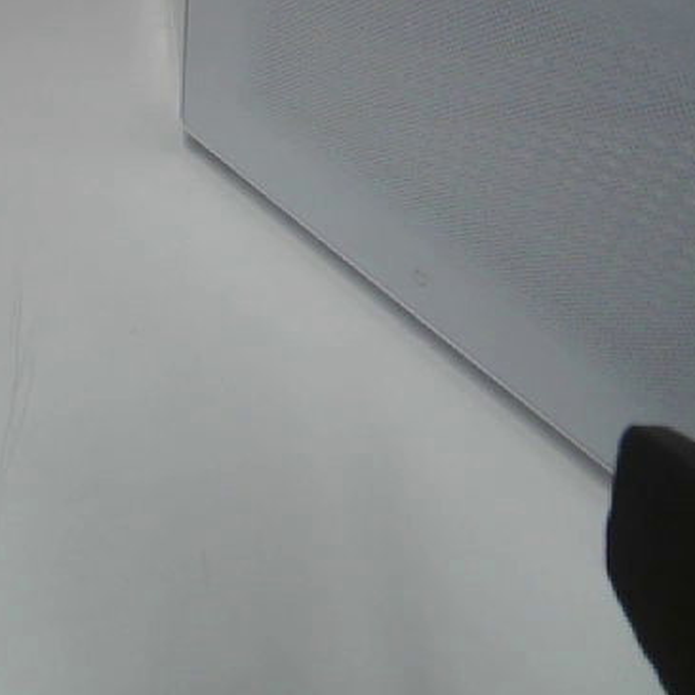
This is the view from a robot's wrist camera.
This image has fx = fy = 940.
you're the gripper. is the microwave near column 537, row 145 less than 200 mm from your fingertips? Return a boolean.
False
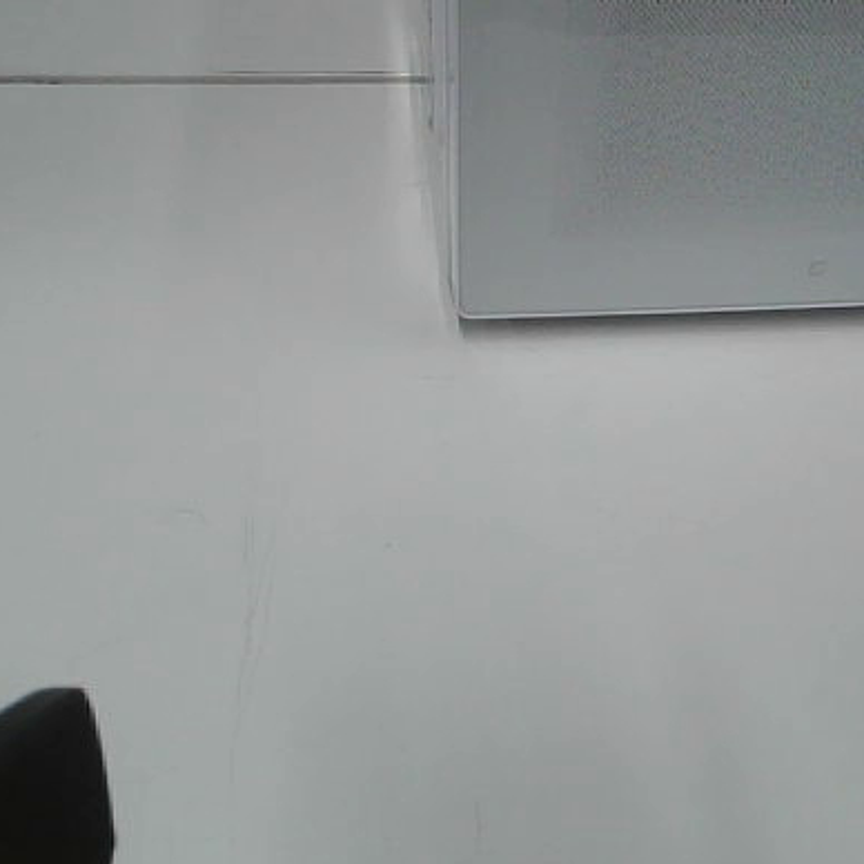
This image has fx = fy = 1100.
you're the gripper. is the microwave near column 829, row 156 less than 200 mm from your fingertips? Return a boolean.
False
